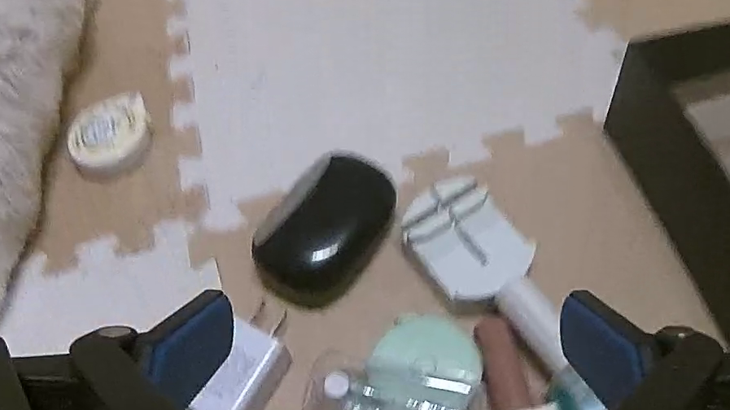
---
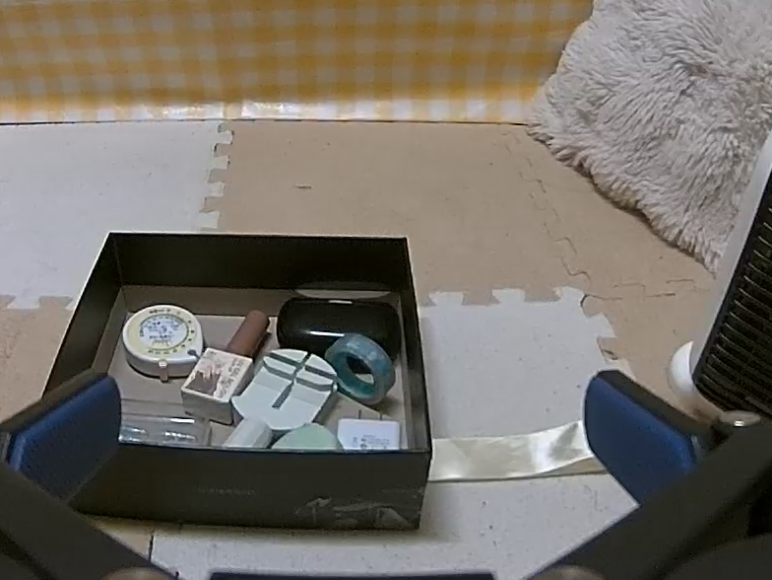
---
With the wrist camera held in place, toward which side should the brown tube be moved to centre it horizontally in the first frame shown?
left
